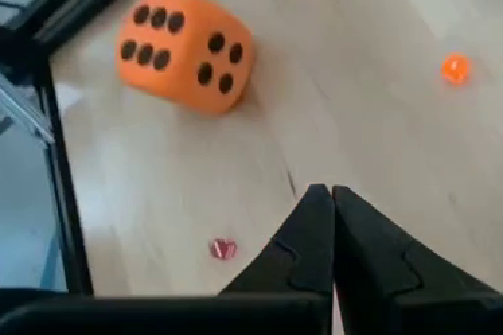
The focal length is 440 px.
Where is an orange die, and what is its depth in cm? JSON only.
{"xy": [184, 57], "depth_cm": 31.1}
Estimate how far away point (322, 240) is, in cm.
7.5
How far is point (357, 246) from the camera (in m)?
0.076
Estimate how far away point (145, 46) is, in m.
0.326
